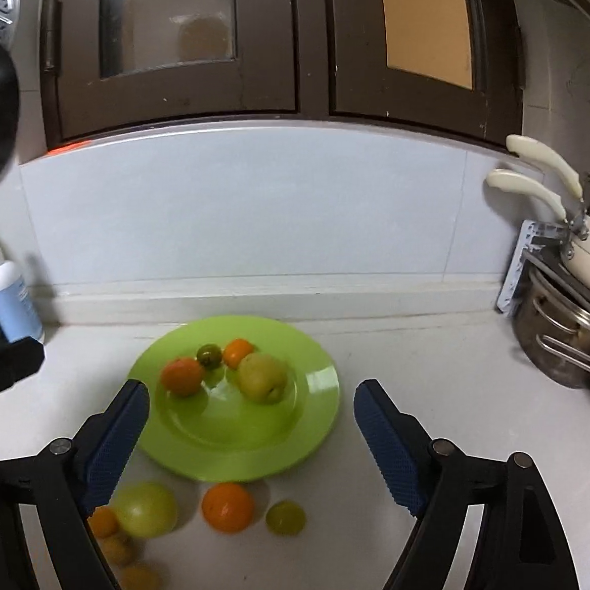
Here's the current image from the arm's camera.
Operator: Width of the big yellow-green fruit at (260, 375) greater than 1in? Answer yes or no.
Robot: Yes.
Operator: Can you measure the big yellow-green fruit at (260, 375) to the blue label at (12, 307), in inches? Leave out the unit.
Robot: 13.0
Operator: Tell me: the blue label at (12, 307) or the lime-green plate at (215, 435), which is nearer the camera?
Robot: lime-green plate
